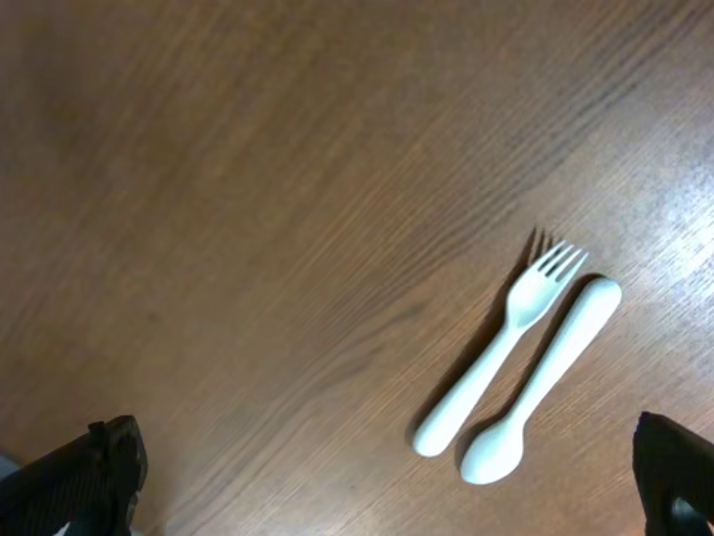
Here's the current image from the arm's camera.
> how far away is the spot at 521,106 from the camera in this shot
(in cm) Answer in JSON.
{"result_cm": 24.0}
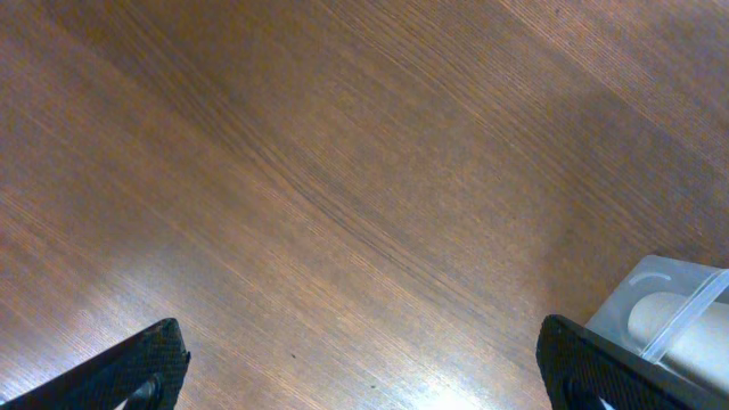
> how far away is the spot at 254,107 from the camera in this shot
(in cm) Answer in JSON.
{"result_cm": 37.1}
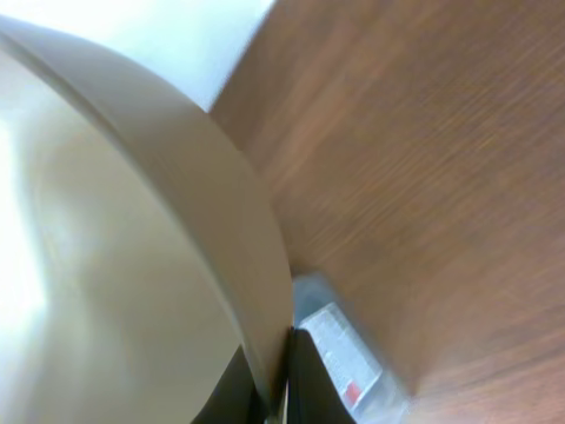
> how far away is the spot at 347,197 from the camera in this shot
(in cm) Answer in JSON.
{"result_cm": 38.5}
